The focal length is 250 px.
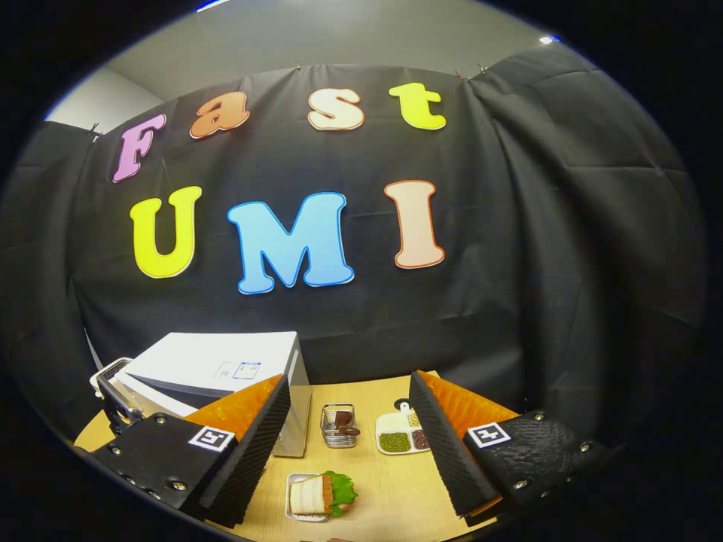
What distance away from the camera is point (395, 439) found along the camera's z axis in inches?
16.46

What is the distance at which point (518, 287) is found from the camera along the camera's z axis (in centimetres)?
70.4

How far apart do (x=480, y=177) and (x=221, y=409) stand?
0.926 metres

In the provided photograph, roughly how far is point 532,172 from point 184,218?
3.712 feet

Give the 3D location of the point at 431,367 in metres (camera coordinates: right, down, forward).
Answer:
(0.244, 0.370, 0.738)

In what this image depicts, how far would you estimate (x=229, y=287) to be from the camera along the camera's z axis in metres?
0.652

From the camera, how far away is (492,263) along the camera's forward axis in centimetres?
73.3

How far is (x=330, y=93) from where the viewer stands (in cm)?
64.9

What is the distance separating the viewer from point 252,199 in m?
0.641

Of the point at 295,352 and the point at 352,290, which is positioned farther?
the point at 352,290

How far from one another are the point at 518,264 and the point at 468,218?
25.3 centimetres

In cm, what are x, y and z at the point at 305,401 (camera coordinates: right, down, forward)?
(-14.1, 38.7, 53.3)

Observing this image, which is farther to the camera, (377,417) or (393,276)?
(393,276)

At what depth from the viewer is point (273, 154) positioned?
0.637m

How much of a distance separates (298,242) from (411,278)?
360 millimetres

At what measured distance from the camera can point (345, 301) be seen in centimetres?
70.9

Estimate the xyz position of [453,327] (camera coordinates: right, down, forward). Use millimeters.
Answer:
(307, 212, 746)

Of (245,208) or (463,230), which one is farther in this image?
(463,230)

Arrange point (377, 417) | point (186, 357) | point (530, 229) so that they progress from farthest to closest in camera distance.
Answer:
point (530, 229) > point (377, 417) > point (186, 357)

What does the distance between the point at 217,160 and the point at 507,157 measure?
39.34 inches

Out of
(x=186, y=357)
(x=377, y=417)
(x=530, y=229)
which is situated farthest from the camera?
(x=530, y=229)

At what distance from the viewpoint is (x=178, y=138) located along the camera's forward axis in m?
0.544

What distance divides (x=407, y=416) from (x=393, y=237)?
57.2 centimetres
